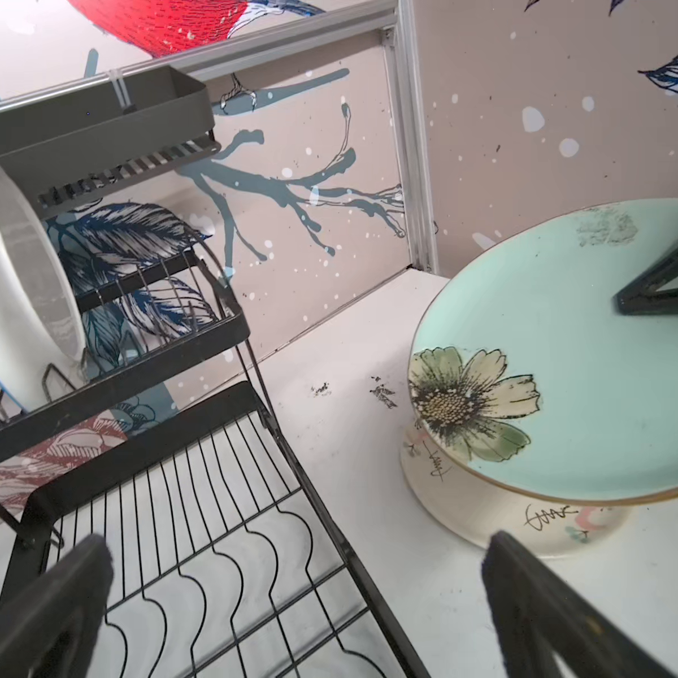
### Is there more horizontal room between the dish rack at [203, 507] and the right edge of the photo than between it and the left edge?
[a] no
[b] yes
[b]

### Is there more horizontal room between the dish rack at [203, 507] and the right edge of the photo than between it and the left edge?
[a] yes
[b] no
[a]

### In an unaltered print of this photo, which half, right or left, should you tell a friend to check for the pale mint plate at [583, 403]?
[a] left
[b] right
[b]

